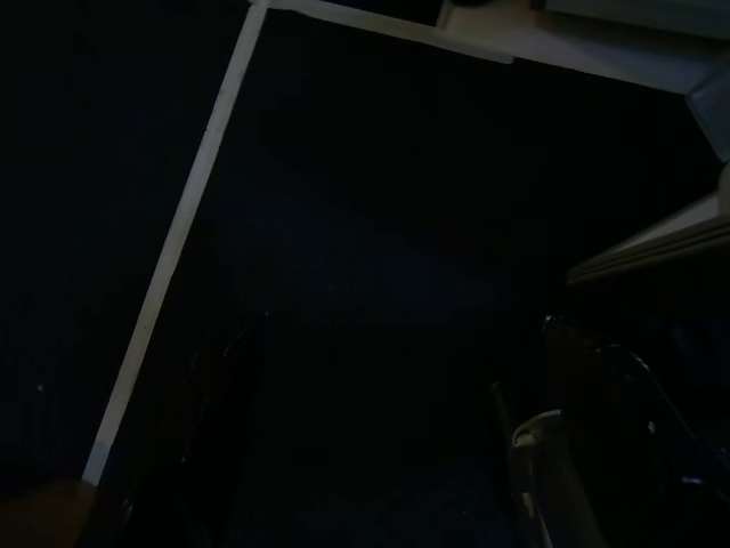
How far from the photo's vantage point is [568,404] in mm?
95

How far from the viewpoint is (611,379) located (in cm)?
7.9

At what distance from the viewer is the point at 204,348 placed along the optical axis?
0.282ft

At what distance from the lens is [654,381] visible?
0.253 ft
